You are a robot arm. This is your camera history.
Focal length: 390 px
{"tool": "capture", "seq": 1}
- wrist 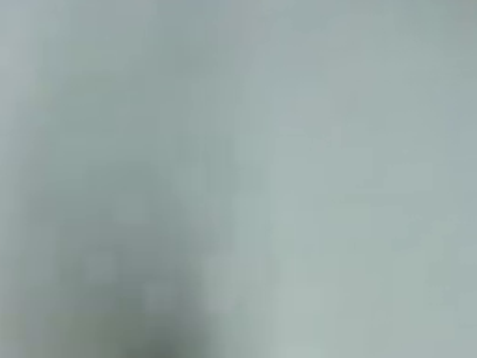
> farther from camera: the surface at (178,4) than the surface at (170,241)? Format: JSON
{"estimate": true}
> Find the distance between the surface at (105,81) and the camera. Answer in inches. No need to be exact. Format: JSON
{"estimate_in": 7}
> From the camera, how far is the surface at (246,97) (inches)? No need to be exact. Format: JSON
{"estimate_in": 7}
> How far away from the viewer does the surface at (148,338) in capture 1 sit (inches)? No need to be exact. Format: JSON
{"estimate_in": 6}
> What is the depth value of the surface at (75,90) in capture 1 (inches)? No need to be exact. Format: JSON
{"estimate_in": 7}
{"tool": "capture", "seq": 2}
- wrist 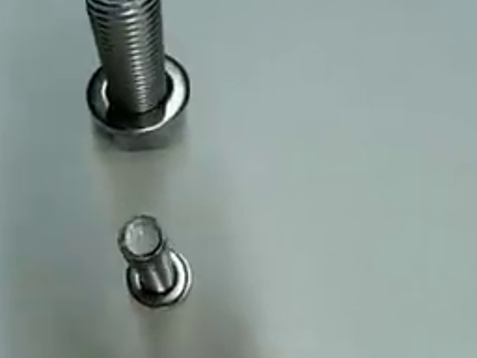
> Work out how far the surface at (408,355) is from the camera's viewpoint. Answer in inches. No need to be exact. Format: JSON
{"estimate_in": 5}
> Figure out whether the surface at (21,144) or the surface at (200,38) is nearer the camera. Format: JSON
{"estimate": "surface at (21,144)"}
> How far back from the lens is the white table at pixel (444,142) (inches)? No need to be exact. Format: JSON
{"estimate_in": 7}
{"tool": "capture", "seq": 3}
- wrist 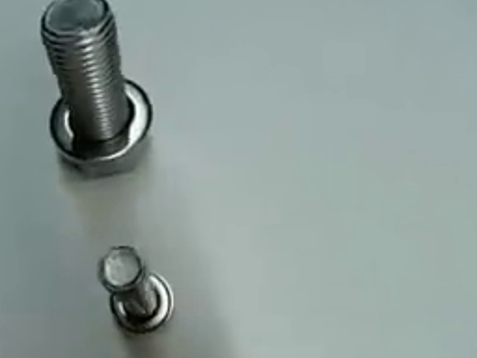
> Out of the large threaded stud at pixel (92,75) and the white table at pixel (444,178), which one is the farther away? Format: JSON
{"estimate": "white table"}
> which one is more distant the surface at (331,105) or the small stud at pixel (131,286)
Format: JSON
{"estimate": "surface at (331,105)"}
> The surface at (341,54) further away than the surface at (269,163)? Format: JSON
{"estimate": true}
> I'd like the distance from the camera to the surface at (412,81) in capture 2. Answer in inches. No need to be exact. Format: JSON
{"estimate_in": 7}
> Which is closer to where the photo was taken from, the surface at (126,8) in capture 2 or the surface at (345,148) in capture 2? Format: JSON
{"estimate": "surface at (126,8) in capture 2"}
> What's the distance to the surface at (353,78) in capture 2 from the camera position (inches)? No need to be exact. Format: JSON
{"estimate_in": 7}
